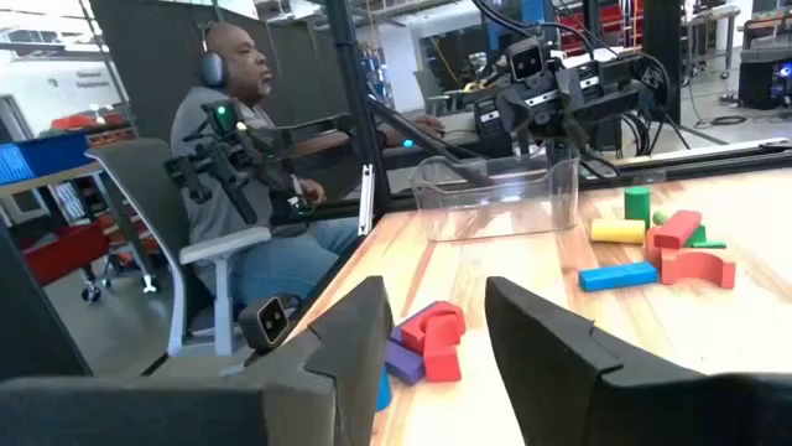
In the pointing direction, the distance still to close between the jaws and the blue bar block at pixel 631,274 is 290 millimeters.
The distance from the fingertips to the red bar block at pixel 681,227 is 445 millimeters.
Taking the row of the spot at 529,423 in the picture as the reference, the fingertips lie above it.
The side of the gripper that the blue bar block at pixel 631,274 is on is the right.
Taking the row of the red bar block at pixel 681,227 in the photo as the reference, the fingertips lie below it.
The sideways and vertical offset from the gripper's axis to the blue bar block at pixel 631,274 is 234 millimeters to the right and 144 millimeters down.
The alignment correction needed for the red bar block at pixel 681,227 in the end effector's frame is 295 millimeters to the right and 100 millimeters down.
